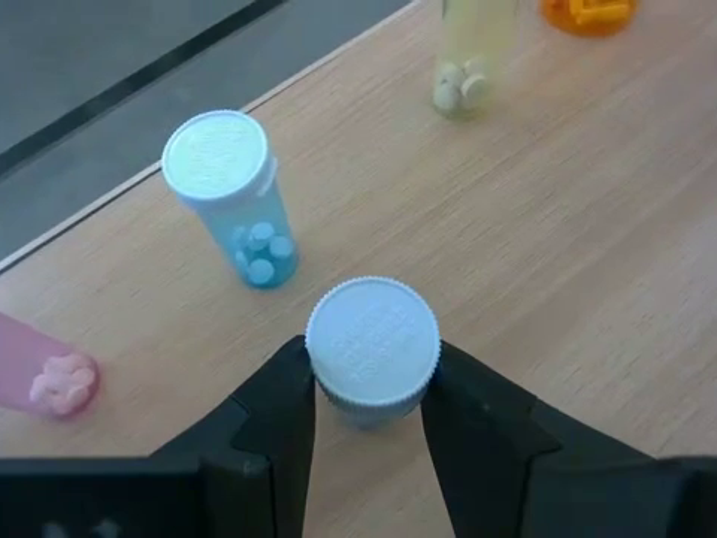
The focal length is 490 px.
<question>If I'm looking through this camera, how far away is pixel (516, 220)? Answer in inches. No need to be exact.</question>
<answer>7</answer>
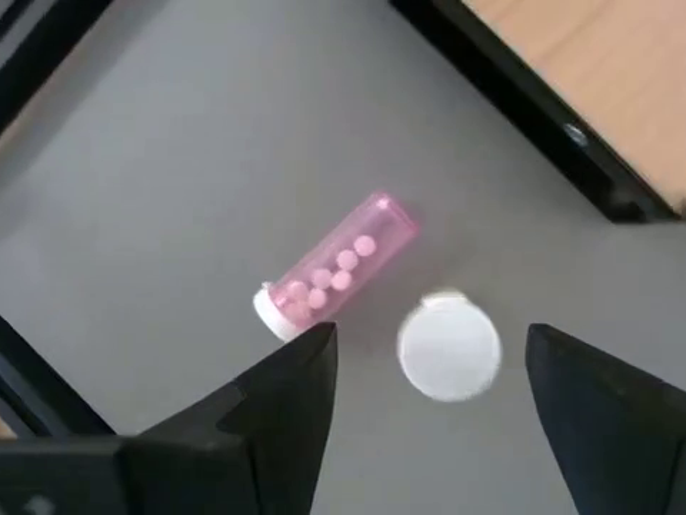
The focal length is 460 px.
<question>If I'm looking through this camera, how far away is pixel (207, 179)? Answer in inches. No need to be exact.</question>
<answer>8</answer>
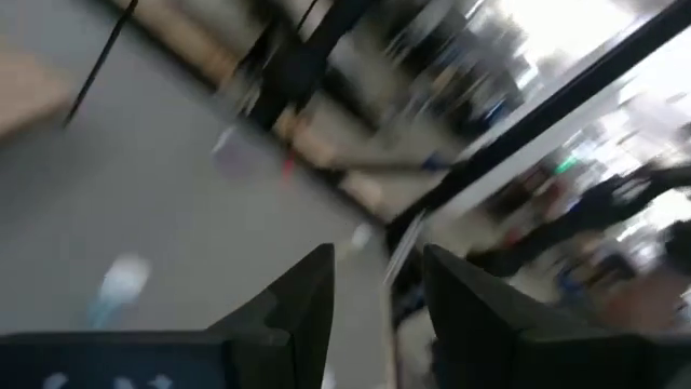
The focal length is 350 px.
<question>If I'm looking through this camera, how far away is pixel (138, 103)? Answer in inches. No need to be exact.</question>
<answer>18</answer>
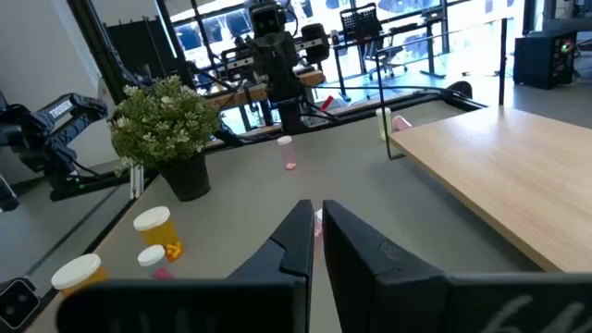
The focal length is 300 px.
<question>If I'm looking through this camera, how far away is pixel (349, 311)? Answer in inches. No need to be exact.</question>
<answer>3</answer>
